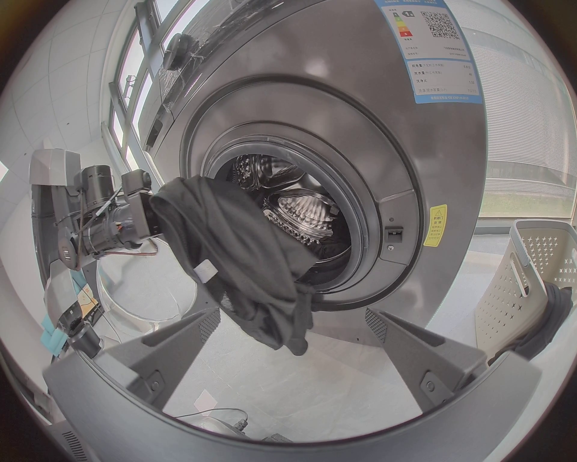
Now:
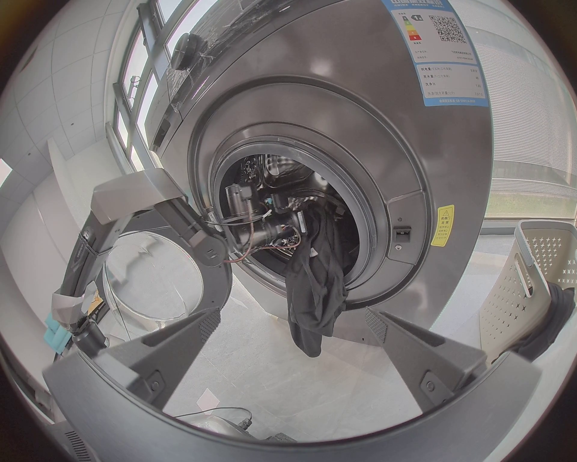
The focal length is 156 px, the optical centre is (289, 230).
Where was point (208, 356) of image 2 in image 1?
[204, 357]
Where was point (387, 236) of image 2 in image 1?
[379, 237]
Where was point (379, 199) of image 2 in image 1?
[370, 198]
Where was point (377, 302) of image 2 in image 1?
[371, 302]
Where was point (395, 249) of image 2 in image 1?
[388, 249]
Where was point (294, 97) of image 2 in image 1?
[284, 96]
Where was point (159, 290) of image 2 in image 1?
[153, 292]
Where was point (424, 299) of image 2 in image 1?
[419, 299]
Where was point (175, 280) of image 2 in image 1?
[168, 281]
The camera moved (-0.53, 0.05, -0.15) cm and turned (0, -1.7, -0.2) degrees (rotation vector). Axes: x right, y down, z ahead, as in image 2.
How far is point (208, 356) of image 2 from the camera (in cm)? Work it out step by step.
Match in image 1: (204, 357)
Lens distortion: too large to triangulate
Estimated depth ≈ 55.0 cm
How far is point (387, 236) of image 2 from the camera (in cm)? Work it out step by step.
Match in image 1: (379, 237)
Lens distortion: too large to triangulate
Estimated depth ≈ 18.1 cm
